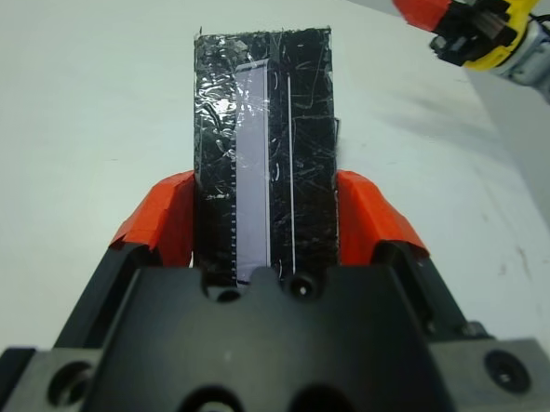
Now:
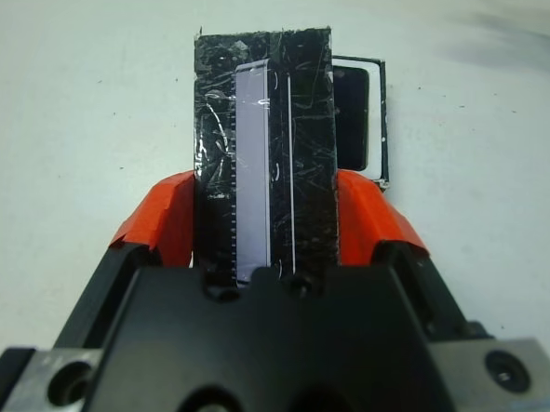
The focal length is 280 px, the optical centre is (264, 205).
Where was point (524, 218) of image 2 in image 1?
[429, 243]
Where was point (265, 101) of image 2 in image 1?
moved
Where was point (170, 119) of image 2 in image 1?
[162, 128]
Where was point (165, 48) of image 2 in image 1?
[163, 72]
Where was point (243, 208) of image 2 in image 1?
moved
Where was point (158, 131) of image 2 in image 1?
[149, 135]
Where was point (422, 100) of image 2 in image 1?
[365, 152]
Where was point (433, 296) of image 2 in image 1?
on the gripper
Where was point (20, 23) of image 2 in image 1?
[28, 21]
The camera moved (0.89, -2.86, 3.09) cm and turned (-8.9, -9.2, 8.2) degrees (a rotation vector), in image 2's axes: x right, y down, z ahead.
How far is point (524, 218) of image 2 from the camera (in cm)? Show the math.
Same point in image 1: (429, 243)
Lens distortion: small
Without the rotation = (429, 243) rotated by (8.9, 9.2, -8.2) degrees = (497, 171)
Parallax in y = 171 − 218 = -47 px
Pixels from centre = 171 − 205 = -34 px
Depth = (focal length × move down − pixels from centre × move ahead) ÷ parallax = (280 × (-2.86) − (-34) × 3.09) ÷ (-47) = (-800.8 − (-105.06)) ÷ (-47) = -695.74 ÷ (-47) = 14.8 cm
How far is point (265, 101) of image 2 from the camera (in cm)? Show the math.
Same point in image 1: it moved, so can't triangulate
Depth by eye ≈ 11.9 cm
